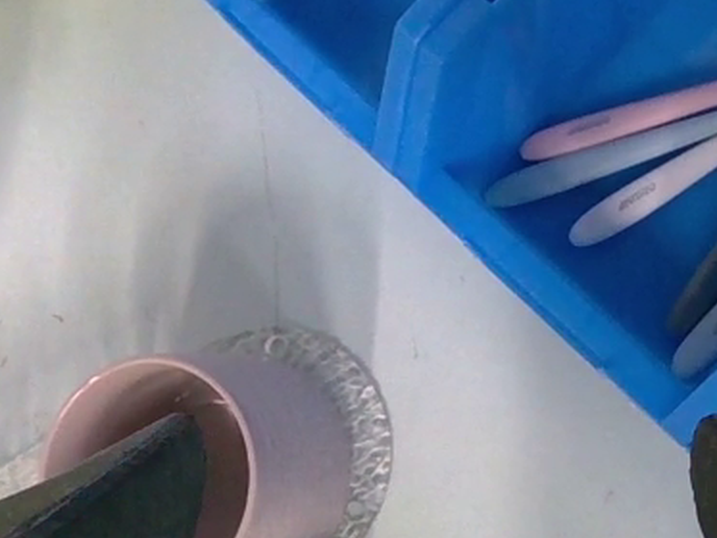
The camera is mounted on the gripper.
[request] Point to a blue bin, then give the depth in cm.
[reply] [433, 43], 27.3 centimetres
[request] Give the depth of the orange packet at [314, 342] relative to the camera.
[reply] Not in this picture.
